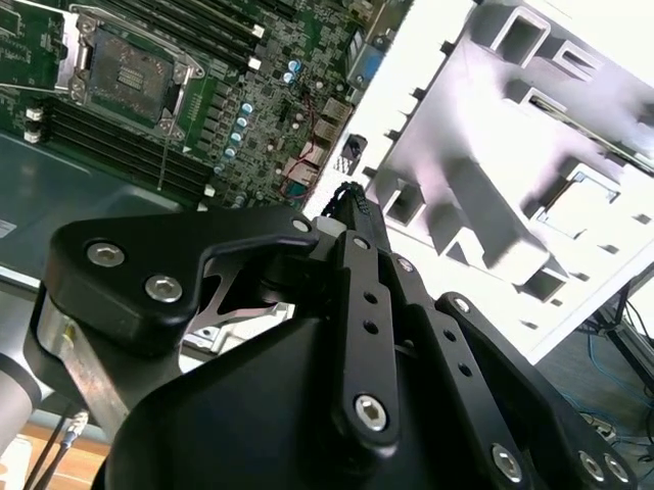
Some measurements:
[request] Which of the surface at 18,226 or the surface at 339,431 is the shorter distance from the camera? Return JSON.
[reply] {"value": "surface at 339,431"}
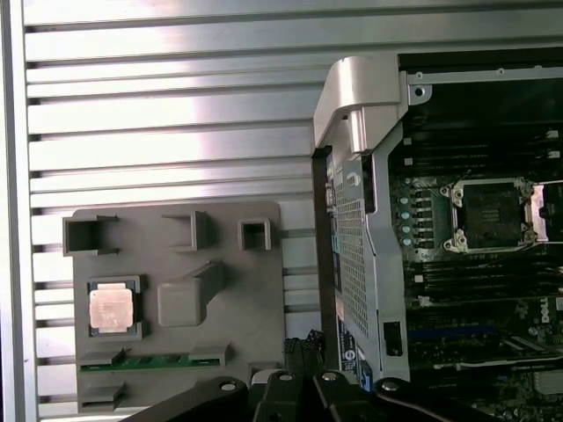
[request] Which of the surface at 506,170 or the surface at 543,361 is the shorter distance from the camera? Return JSON.
[reply] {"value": "surface at 543,361"}
